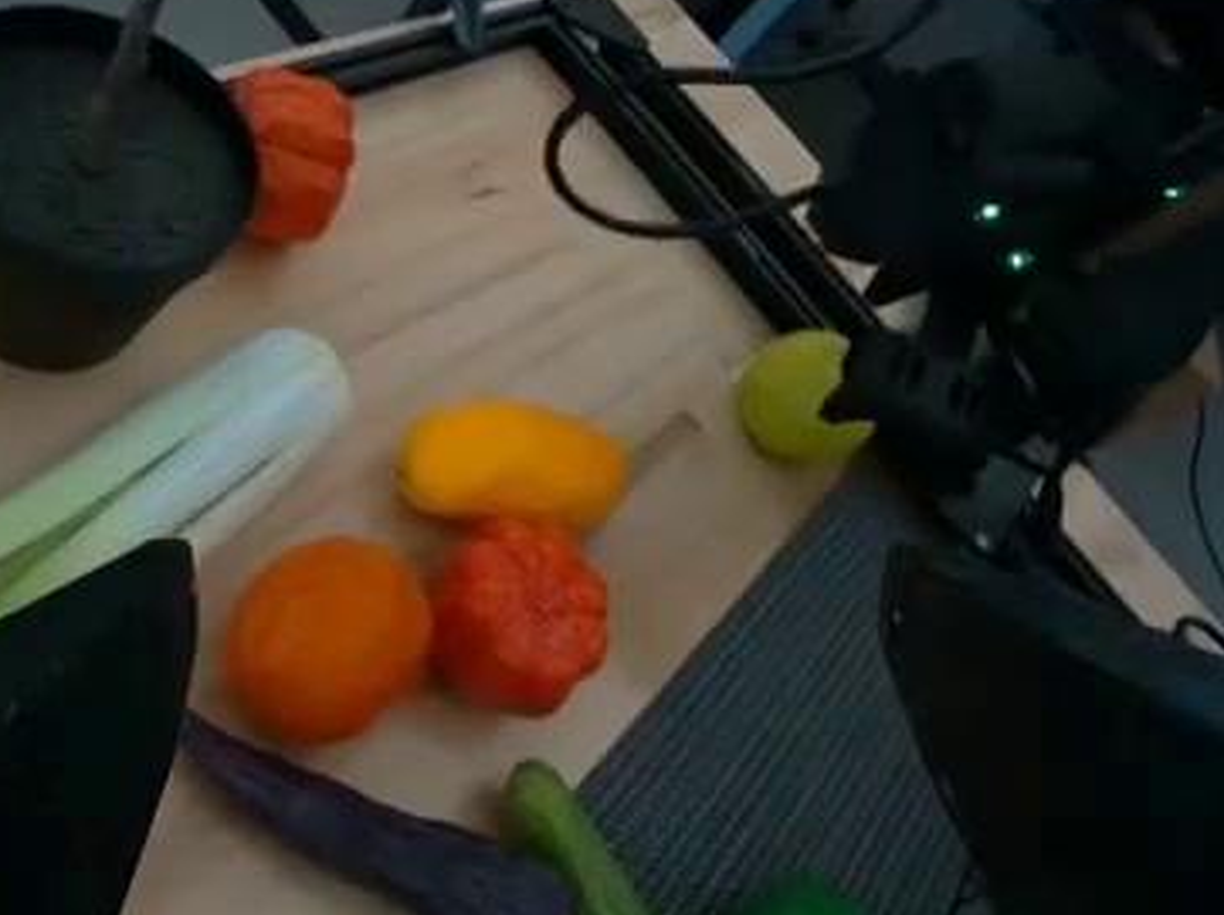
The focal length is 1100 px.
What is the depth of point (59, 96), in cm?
40.5
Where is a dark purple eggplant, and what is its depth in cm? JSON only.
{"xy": [486, 892], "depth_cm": 38.4}
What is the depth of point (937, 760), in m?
0.10
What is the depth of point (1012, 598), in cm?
9.1
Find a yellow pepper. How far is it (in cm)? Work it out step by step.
Location: (500, 459)
Edges: (509, 513), (520, 405)
Apparent size = sqrt((520 - 509)^2 + (513 - 405)^2) = 109 px
True size ≈ 4.9 cm
Distance from the camera = focal length * true size / apparent size = 1100 * 4.9 / 109 = 49.4 cm
